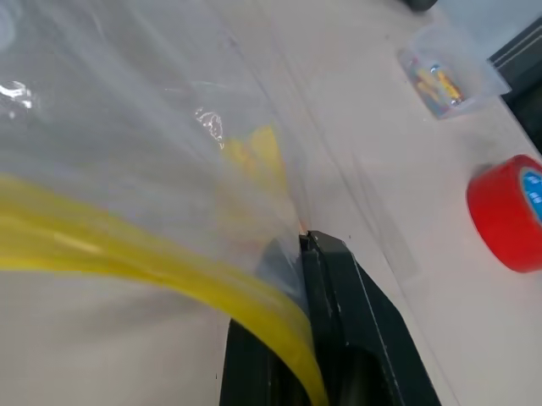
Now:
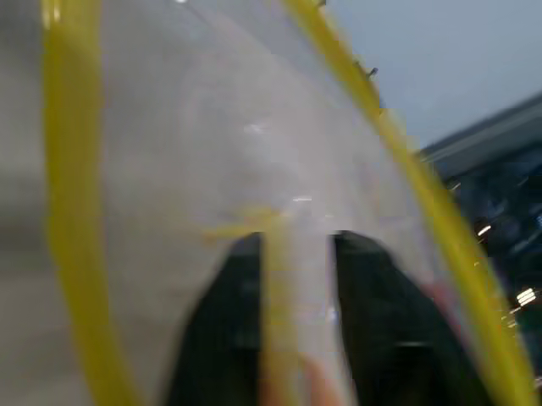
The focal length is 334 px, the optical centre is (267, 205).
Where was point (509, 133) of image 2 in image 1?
out of view
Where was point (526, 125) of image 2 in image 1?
out of view
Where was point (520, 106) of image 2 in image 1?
out of view
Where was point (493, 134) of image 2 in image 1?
out of view
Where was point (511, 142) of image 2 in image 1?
out of view
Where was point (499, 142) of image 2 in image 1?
out of view
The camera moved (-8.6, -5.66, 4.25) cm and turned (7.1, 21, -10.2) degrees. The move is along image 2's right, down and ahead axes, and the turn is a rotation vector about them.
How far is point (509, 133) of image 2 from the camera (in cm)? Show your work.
In image 1: out of view, so can't triangulate
Depth by eye ~ 79.6 cm
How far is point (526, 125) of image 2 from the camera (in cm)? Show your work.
In image 1: out of view, so can't triangulate
Depth by eye ~ 78.7 cm
